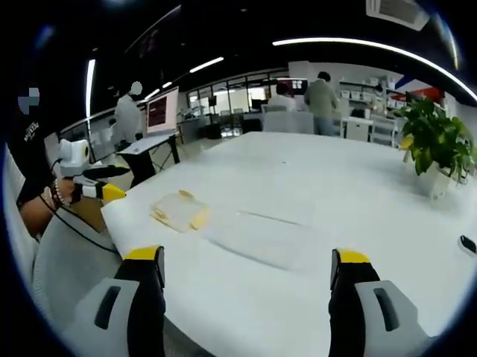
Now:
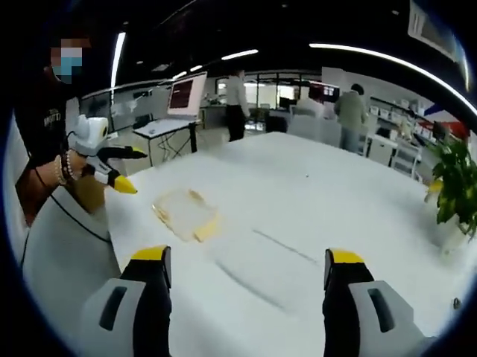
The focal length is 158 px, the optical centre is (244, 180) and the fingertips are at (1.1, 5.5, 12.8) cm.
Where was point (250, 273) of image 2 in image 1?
[248, 246]
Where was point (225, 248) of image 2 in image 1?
[220, 230]
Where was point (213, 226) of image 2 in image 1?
[206, 216]
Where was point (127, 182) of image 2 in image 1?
[114, 187]
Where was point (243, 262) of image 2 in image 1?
[239, 238]
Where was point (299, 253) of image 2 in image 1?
[290, 222]
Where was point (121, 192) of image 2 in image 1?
[112, 200]
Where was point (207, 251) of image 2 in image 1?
[204, 235]
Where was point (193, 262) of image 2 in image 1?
[193, 247]
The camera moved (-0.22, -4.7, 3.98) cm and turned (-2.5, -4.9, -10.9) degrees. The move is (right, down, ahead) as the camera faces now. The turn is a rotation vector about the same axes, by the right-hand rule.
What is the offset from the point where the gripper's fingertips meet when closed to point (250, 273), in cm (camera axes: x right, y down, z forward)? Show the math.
In image 1: (248, 246)
Lens distortion: too large to triangulate
Estimated depth ≈ 22.8 cm
Right of the camera ≈ 1.0 cm
Down from the camera ≈ 15.2 cm
From the fingertips = (right, down, depth) - fingertips = (1.0, 15.2, 22.8) - (1.1, 5.5, 12.8) = (-0.1, 9.7, 10.0) cm
Would the fingertips close on that exact spot? no
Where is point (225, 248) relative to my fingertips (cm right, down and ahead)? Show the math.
In image 1: (220, 230)
Lens distortion: too large to triangulate
Estimated depth ≈ 27.3 cm
Right of the camera ≈ -3.6 cm
Down from the camera ≈ 12.5 cm
From the fingertips = (right, down, depth) - fingertips = (-3.6, 12.5, 27.3) - (1.1, 5.5, 12.8) = (-4.7, 7.0, 14.5) cm
Would the fingertips close on that exact spot? no
